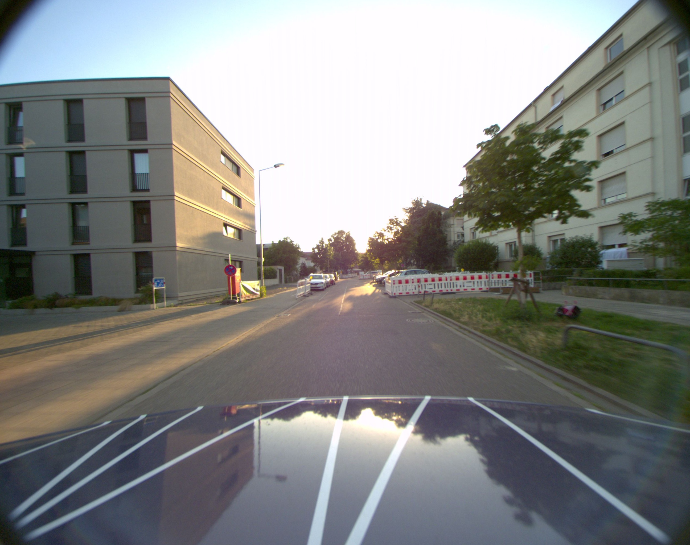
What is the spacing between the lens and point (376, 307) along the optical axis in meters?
10.8

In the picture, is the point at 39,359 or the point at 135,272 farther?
the point at 135,272

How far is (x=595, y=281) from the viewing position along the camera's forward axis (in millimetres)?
9710

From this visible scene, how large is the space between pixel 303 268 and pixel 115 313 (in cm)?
4249

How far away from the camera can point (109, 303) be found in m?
12.1

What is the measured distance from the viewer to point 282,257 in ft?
150

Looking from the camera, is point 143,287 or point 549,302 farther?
point 143,287

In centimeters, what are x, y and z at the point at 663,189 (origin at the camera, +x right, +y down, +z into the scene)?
(1681, -456, 1285)

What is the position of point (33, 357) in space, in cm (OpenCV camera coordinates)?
(-688, 181, 532)

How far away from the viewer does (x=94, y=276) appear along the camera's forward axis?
13.7 m

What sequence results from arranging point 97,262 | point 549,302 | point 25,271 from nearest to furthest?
point 549,302 → point 97,262 → point 25,271

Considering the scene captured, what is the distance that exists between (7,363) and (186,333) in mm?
3125

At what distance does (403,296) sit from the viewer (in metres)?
15.4

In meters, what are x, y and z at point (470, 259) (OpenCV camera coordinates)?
(12.51, -1.58, 24.46)

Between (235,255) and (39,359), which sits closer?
(39,359)

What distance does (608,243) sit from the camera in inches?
620

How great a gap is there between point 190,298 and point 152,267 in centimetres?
258

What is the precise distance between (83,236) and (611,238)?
31988mm

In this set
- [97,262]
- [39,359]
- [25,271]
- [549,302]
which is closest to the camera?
[39,359]

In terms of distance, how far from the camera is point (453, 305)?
964 cm

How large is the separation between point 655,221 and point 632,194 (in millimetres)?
6378

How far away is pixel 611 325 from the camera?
5.52 m

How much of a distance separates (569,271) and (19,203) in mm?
30726
